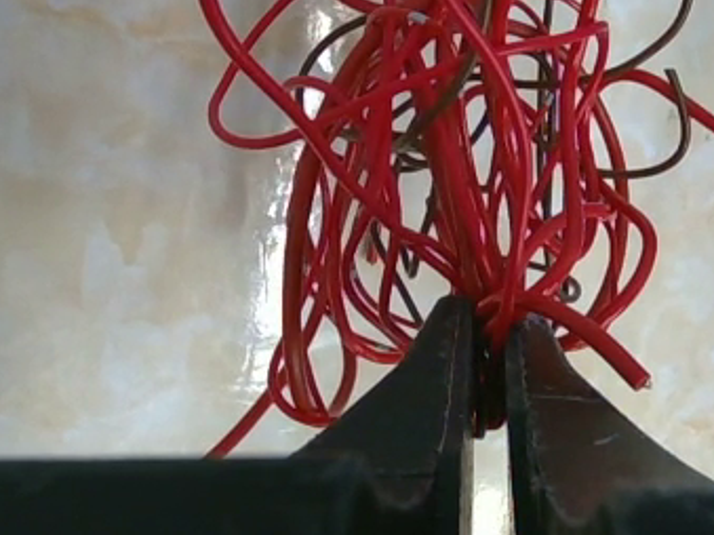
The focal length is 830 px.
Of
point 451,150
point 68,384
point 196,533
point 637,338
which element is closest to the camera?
point 196,533

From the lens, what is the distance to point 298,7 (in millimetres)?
212

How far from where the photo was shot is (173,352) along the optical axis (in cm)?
23.1

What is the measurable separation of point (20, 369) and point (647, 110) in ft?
0.686

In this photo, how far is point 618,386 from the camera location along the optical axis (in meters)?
0.320

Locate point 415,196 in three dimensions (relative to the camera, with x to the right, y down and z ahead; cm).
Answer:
(1.7, -2.1, 24.0)

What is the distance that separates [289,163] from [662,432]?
21.4cm

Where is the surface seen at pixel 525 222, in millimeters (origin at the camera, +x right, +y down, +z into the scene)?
(27, -7, 132)

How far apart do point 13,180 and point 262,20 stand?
69 mm

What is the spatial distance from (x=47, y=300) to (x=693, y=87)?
221 mm

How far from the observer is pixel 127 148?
20.7 cm

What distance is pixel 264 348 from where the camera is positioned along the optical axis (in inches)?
9.56

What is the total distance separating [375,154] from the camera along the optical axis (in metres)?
0.148

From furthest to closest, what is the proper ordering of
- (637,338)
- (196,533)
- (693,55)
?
(637,338), (693,55), (196,533)

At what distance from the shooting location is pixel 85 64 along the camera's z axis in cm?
19.6

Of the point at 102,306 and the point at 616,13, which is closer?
the point at 102,306

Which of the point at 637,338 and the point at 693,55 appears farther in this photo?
the point at 637,338

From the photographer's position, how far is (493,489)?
0.105 meters

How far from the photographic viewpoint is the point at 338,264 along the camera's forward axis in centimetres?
17.1

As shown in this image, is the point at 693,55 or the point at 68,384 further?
the point at 693,55

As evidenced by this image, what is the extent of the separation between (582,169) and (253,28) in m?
0.096

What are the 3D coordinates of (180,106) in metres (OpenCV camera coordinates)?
(-0.043, -0.040, 0.209)

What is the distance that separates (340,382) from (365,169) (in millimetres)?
117
